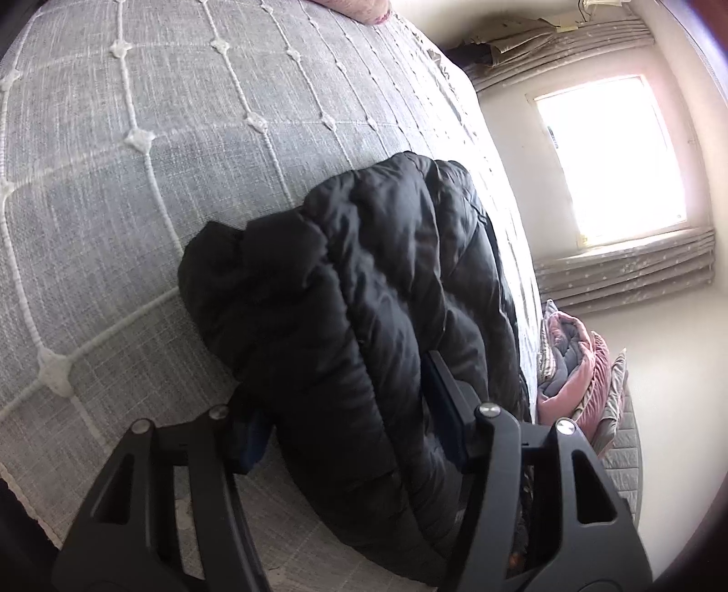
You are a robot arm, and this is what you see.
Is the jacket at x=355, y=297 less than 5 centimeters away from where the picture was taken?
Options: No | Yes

No

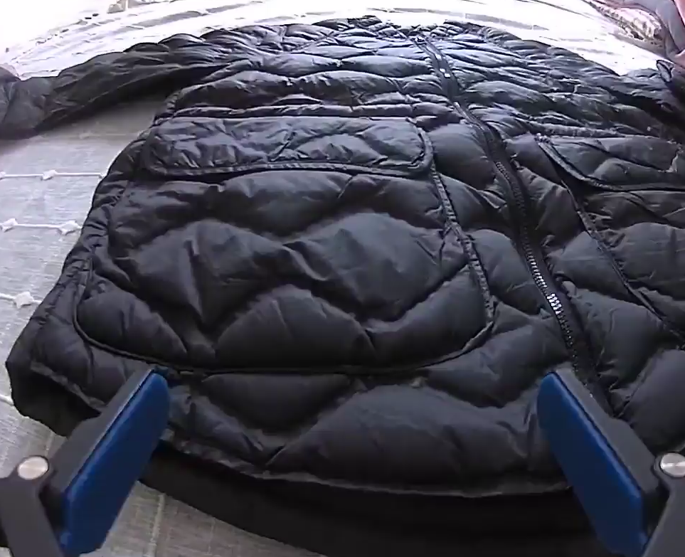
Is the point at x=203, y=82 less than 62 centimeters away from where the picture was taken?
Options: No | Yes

Yes

